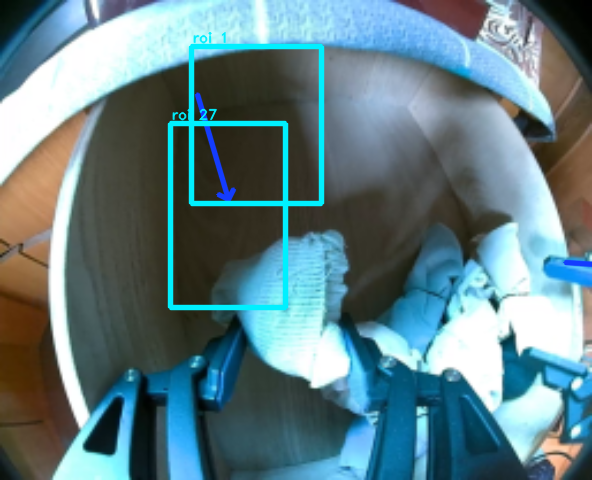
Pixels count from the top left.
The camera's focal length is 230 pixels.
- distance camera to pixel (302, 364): 0.086 metres
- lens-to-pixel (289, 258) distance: 0.099 metres
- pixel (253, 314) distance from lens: 0.097 metres
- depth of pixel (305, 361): 0.086 metres
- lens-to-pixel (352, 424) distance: 0.168 metres
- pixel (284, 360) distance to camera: 0.088 metres
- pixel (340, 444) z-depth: 0.162 metres
